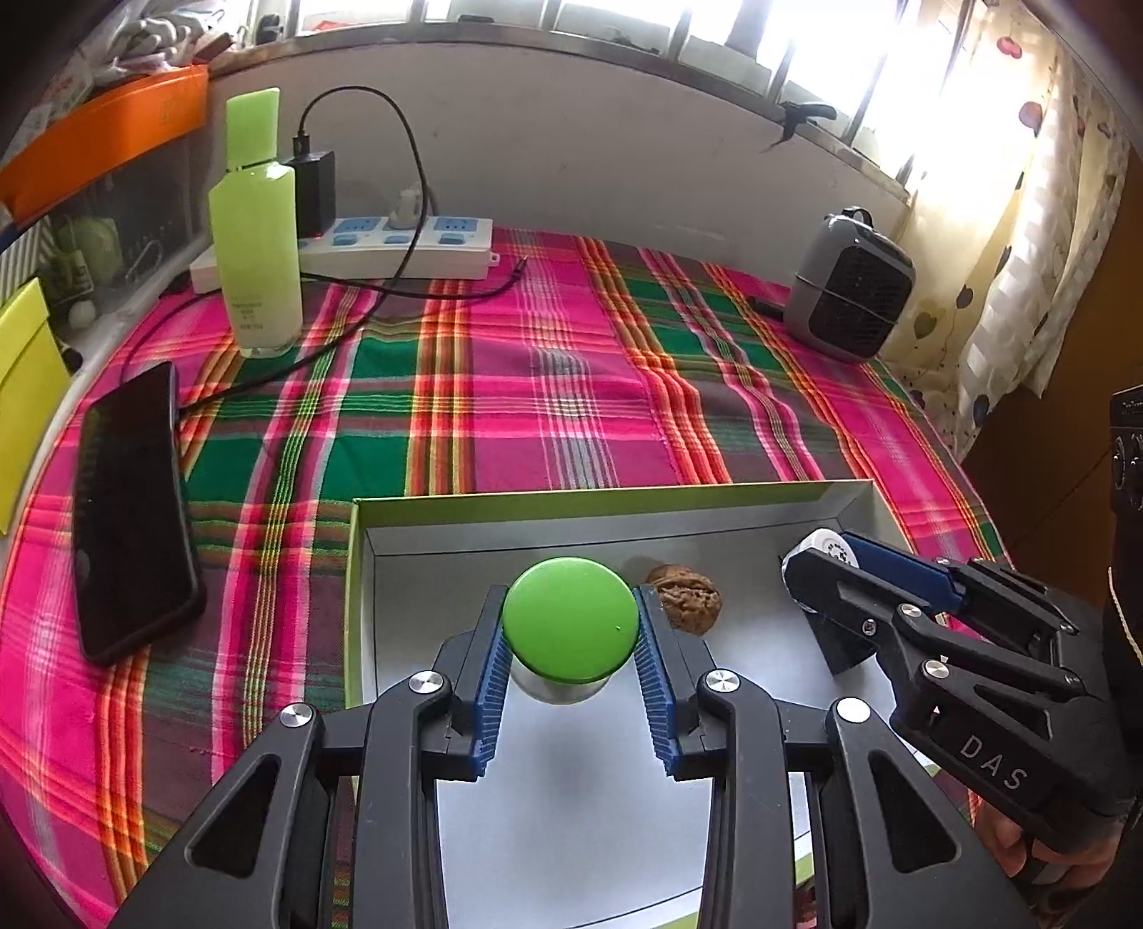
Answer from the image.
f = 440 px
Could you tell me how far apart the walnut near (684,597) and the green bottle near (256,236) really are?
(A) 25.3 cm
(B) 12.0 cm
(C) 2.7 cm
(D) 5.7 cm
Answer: (A) 25.3 cm
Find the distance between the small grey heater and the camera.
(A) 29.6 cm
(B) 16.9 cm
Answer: (A) 29.6 cm
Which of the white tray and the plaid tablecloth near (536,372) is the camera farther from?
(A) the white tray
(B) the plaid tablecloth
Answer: (B) the plaid tablecloth
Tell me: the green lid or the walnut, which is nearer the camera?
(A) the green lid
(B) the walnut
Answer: (A) the green lid
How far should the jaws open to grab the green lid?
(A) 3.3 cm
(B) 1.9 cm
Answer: (A) 3.3 cm
